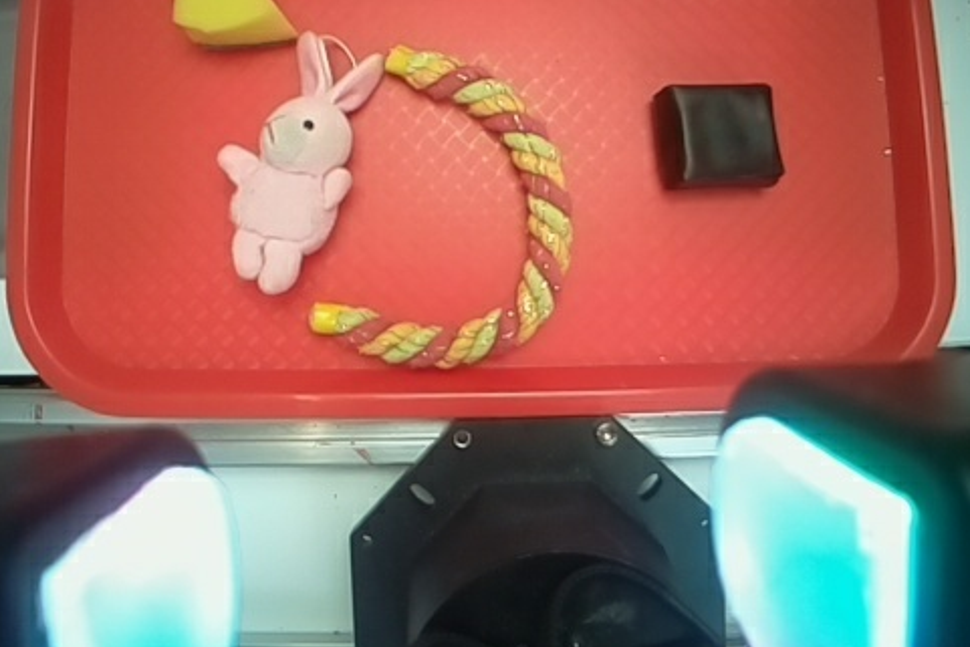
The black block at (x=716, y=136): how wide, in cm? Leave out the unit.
4.9
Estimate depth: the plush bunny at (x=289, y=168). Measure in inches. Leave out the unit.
10.2
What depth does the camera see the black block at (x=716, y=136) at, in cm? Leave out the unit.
27.2
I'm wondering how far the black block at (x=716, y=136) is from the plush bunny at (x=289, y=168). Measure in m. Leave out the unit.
0.173
